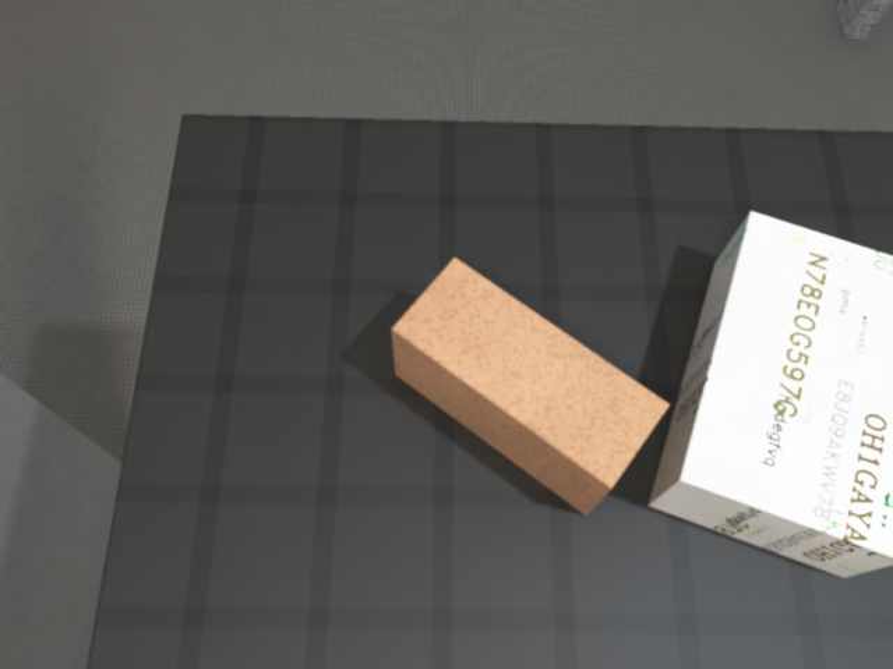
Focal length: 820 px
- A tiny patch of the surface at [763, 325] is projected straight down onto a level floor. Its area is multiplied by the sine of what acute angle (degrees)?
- 90 degrees
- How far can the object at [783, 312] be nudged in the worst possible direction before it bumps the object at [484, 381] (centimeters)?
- 1.3 centimeters
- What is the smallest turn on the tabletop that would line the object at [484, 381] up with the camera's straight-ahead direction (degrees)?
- 56 degrees
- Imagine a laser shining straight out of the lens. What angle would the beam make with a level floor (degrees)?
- 67 degrees
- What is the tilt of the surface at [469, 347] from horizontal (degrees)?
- 0 degrees
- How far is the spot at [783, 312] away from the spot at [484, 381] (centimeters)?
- 13.9 centimeters
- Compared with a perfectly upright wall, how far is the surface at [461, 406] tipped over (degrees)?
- 0 degrees
